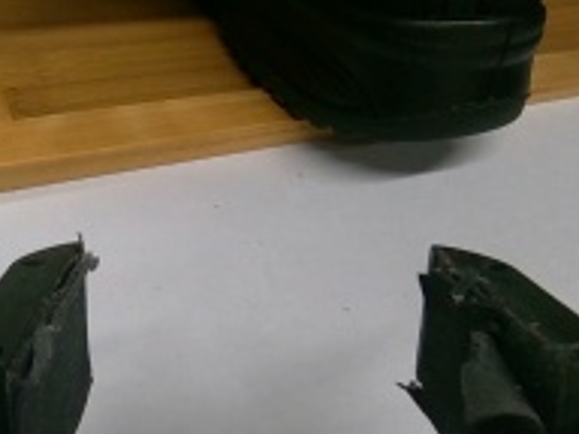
Question: Give me the depth of pixel (113,140). No need to be exact.
Answer: around 0.19 meters

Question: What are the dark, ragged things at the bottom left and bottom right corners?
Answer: The gripper's fingers

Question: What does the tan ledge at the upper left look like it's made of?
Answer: Wood, possibly bamboo

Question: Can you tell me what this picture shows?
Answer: A robot gripper's two worn dark fingers reach over a plain white surface toward a black shoe resting on a wooden shelf or board.

Question: What's the camera depth reading for the shelved shoe @ (348,7)? No need to be exact.
Answer: around 0.20 meters

Question: Length of the straight line joining pixel (396,76) and pixel (101,34)? No need to be exact.
Answer: around 0.11 meters

Question: distance from the shelved shoe @ (348,7) to pixel (113,140)? No need to be exact.
Answer: around 0.08 meters

